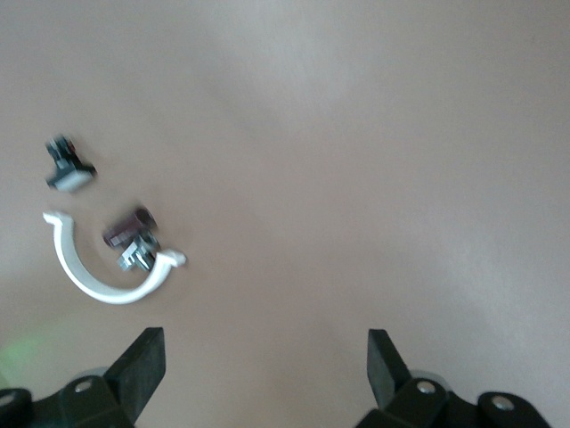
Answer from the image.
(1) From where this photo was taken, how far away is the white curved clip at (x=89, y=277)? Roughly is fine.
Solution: I'd estimate 0.48 m.
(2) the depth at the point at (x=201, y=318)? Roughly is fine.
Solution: Roughly 0.46 m.
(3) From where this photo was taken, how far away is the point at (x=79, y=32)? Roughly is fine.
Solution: That's 0.43 m.
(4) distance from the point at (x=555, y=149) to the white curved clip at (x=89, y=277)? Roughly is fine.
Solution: It comes to 0.59 m.
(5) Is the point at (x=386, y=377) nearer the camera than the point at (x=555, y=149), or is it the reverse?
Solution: Closer: the point at (x=386, y=377)
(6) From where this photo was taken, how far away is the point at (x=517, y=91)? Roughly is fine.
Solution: Its depth is about 0.35 m.
